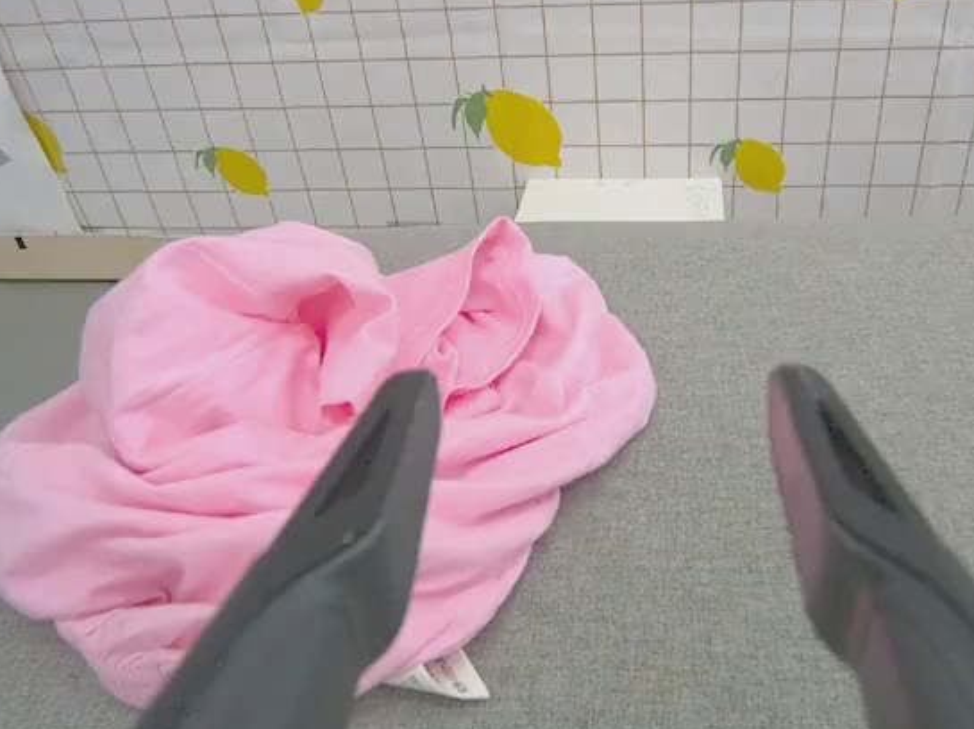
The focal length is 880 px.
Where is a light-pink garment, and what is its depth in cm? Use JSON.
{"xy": [258, 327], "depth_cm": 29.1}
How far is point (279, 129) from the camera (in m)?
0.99
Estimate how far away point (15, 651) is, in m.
0.28
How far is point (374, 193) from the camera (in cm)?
102.8
